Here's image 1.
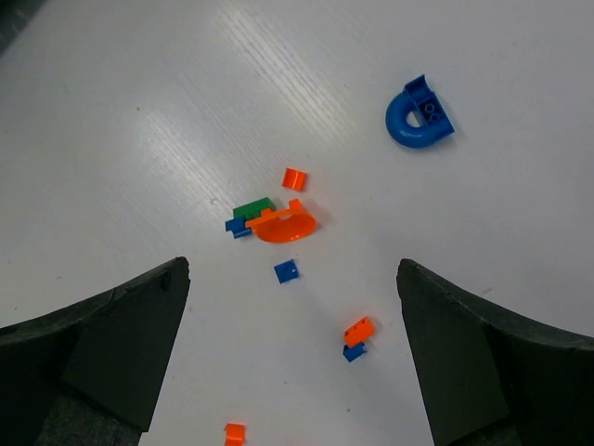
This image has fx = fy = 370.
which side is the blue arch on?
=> right
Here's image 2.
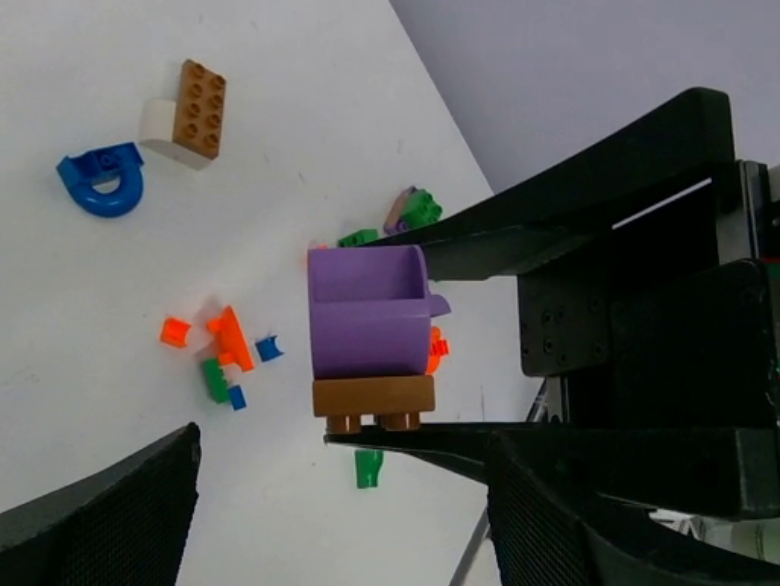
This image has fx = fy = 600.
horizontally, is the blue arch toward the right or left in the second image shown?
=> left
